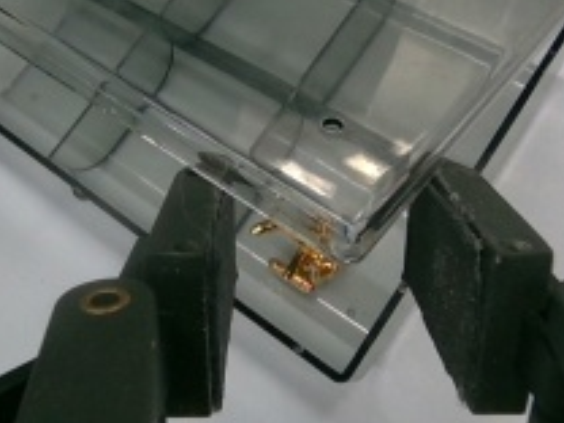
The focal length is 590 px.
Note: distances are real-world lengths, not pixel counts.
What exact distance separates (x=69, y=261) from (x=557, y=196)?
0.16 metres

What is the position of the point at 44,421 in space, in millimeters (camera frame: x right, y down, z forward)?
(-21, 19, 54)

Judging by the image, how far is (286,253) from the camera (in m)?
0.18

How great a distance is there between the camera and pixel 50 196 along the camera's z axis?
215 mm

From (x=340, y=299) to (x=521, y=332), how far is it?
0.10 meters

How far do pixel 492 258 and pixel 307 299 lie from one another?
0.11 metres

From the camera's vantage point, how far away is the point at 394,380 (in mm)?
171

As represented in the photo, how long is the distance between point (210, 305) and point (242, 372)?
0.11 m

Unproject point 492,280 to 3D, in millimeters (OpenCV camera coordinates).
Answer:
(26, 8, 72)

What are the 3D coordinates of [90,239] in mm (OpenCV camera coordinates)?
(-67, 10, 207)

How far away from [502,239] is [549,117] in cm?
13.0

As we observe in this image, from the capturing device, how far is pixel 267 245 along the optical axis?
0.618ft

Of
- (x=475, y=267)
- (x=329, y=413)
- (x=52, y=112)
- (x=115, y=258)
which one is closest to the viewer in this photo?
(x=475, y=267)

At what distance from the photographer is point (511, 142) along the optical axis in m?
0.18

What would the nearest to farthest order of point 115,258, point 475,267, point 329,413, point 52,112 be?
point 475,267, point 329,413, point 115,258, point 52,112

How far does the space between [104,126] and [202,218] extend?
14.6 cm

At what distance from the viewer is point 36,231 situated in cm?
21.2

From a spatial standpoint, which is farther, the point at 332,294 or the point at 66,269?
the point at 66,269

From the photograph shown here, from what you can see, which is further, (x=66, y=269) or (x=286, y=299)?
(x=66, y=269)

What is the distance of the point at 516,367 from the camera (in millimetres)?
77

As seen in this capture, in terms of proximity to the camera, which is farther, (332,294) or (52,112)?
(52,112)

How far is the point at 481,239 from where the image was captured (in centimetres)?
7.3

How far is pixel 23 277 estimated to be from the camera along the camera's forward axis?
0.21 meters
